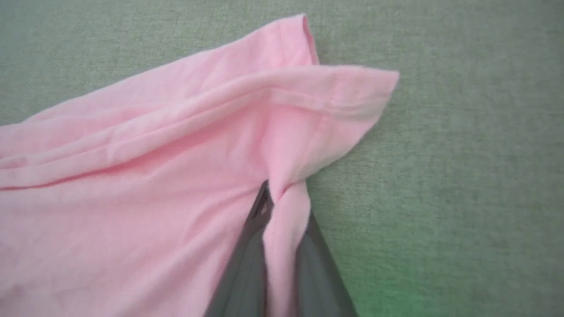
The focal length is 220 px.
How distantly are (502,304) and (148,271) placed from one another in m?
0.153

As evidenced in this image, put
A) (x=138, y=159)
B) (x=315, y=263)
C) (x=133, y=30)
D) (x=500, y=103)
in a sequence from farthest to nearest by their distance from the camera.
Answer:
(x=133, y=30), (x=138, y=159), (x=500, y=103), (x=315, y=263)

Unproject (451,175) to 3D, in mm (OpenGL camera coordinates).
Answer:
(73, -8, -91)

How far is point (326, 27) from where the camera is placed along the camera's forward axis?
0.390 feet

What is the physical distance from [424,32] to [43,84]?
24.3 cm

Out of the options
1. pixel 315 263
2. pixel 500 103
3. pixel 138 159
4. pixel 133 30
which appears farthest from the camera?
pixel 133 30

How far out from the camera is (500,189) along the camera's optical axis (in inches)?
3.39

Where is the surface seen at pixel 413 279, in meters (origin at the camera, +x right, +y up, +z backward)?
(0.053, -0.049, -0.084)

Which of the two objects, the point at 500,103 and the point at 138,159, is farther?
the point at 138,159

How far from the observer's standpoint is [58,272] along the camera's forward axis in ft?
0.379

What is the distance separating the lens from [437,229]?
3.43 inches

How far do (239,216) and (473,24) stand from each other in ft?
0.507

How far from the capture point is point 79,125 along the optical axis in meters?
0.126

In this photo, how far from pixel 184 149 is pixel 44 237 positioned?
0.104m

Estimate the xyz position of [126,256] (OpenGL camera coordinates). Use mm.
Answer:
(-79, -51, -110)

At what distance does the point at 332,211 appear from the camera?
95 millimetres

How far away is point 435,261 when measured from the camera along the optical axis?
85 mm

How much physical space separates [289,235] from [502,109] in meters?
0.111

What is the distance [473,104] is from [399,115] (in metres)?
0.034

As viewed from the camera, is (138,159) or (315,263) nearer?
(315,263)

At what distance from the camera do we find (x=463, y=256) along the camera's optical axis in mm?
83

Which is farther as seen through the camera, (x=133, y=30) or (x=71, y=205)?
(x=133, y=30)

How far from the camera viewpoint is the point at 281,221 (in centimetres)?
7.6
